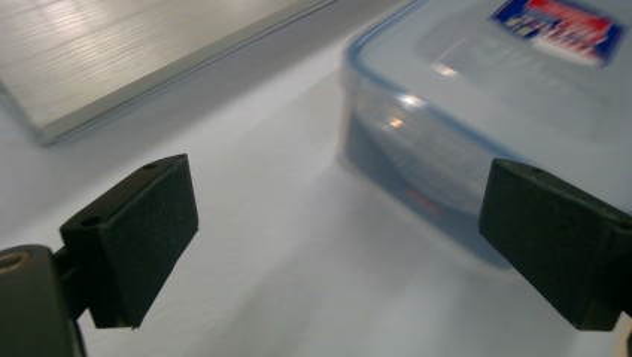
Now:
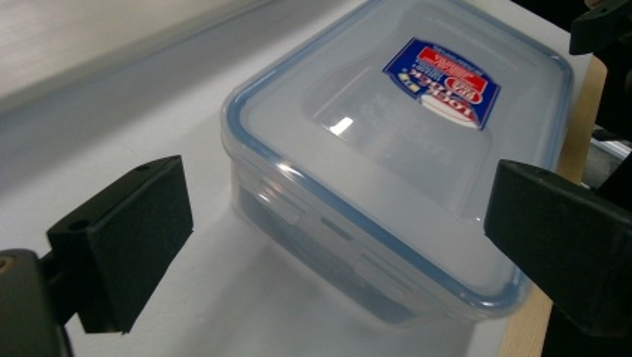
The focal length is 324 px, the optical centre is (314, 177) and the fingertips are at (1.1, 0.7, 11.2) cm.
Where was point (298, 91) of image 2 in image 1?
[410, 37]
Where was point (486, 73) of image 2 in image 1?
[609, 15]
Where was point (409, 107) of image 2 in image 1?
[519, 48]
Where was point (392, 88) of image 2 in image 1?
[500, 33]
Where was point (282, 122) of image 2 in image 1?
[399, 61]
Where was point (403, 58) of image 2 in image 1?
[511, 6]
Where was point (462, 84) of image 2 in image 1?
[580, 26]
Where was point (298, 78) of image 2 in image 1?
[410, 25]
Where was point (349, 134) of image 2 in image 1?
[462, 71]
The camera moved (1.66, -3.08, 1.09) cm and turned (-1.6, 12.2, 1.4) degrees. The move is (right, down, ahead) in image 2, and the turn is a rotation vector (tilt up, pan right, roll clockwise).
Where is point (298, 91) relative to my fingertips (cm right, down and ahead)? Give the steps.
Match in image 1: (410, 37)
Lens distortion: small
Without the rotation = (410, 37) rotated by (1.6, -12.2, -1.4) degrees = (336, 30)
Disparity in y = 30 - 91 = -61 px
Pixels from centre = 30 - 177 = -147 px
Depth = (focal length * move down - pixels from centre * move ahead) / disparity = (324 * (-3.08) - (-147) * 1.09) / (-61) = (-997.92 - (-160.23)) / (-61) = -837.69 / (-61) = 13.7 cm
Right of the camera = (x - centre x) * depth / focal length = (298 - 314) * 13.7 / 324 = -0.7 cm
Down from the camera = (y - centre y) * depth / focal length = (91 - 177) * 13.7 / 324 = -3.6 cm
From the fingertips = (right, down, depth) - fingertips = (-0.7, -3.6, 13.7) - (1.1, 0.7, 11.2) = (-1.8, -4.3, 2.5) cm
Between the fingers? no
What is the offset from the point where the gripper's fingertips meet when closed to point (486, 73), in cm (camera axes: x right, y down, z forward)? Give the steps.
Match in image 1: (609, 15)
Lens distortion: small
Without the rotation = (609, 15) rotated by (1.6, -12.2, -1.4) degrees = (501, 23)
Disparity in y = 23 - 73 = -50 px
Pixels from centre = 23 - 177 = -154 px
Depth = (focal length * move down - pixels from centre * move ahead) / disparity = (324 * (-3.08) - (-154) * 1.09) / (-50) = (-997.92 - (-167.86)) / (-50) = -830.06 / (-50) = 16.6 cm
Right of the camera = (x - centre x) * depth / focal length = (486 - 314) * 16.6 / 324 = 8.8 cm
Down from the camera = (y - centre y) * depth / focal length = (73 - 177) * 16.6 / 324 = -5.3 cm
From the fingertips = (right, down, depth) - fingertips = (8.8, -5.3, 16.6) - (1.1, 0.7, 11.2) = (7.7, -6.0, 5.4) cm
Between the fingers? no
